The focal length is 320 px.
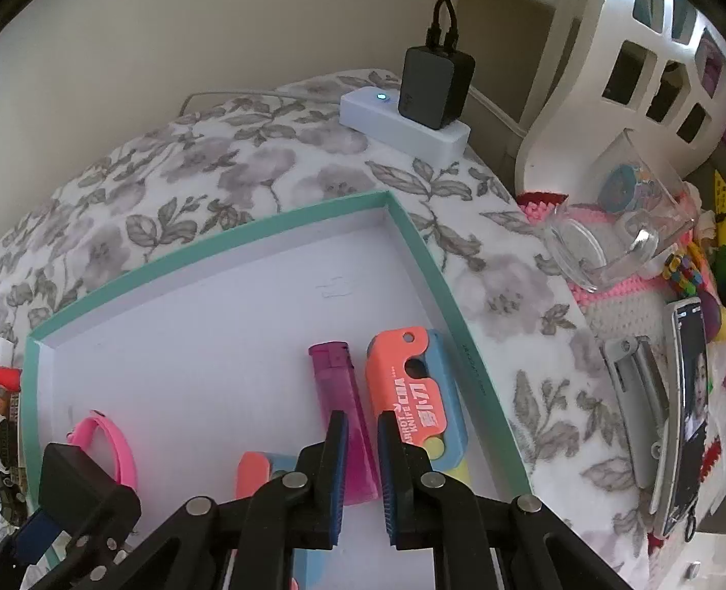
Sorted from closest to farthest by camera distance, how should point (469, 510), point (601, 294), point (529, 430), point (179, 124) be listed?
point (469, 510)
point (529, 430)
point (601, 294)
point (179, 124)

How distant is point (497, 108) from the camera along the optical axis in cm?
29.9

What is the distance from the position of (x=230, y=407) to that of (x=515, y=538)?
0.146 m

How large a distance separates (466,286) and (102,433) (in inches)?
9.95

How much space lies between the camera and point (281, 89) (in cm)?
32.2

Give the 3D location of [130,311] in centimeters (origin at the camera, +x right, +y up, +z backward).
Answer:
(-16.0, -0.6, -17.4)

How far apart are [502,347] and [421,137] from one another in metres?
0.175

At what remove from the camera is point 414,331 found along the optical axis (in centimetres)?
14.9

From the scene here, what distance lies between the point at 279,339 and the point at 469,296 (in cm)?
11.6

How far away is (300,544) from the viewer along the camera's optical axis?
2.17 inches

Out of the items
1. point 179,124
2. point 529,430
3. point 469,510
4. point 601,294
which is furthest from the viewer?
point 179,124

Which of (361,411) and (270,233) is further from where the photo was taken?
(270,233)

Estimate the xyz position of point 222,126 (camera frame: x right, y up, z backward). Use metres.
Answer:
(-0.149, 0.188, -0.282)

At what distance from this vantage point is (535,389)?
0.158m

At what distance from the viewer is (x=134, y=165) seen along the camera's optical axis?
10.33 inches

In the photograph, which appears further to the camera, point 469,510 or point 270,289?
point 270,289

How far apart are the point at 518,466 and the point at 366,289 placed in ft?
0.414

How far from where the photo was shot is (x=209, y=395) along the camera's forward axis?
151 mm

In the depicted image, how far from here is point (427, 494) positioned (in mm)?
65

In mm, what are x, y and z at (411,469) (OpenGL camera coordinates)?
(14, -48, -77)

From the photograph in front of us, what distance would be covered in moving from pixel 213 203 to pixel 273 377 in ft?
0.502

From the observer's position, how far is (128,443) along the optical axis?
0.134 m

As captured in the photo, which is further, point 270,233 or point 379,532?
point 270,233
